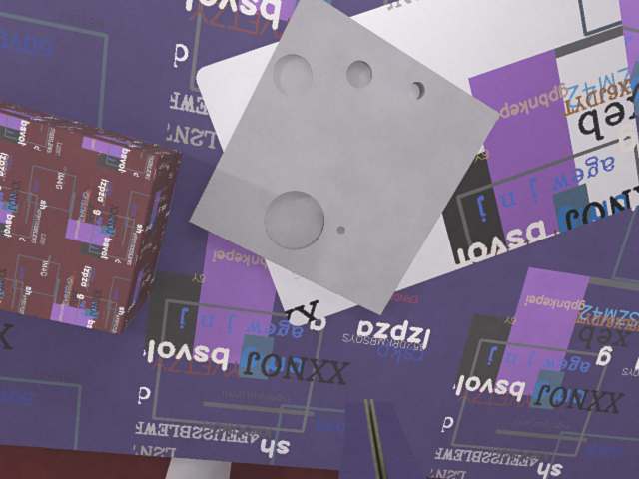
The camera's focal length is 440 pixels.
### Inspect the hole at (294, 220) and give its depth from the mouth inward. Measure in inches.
0.3

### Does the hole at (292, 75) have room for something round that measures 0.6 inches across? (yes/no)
Yes.

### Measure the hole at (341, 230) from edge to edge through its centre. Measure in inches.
0.3

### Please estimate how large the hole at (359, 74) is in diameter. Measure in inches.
0.8

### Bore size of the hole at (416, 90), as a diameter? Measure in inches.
0.5

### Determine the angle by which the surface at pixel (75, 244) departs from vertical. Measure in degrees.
90

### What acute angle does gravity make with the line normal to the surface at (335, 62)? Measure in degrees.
0

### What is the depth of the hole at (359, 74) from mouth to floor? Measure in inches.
0.2

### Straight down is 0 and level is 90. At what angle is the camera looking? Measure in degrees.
14

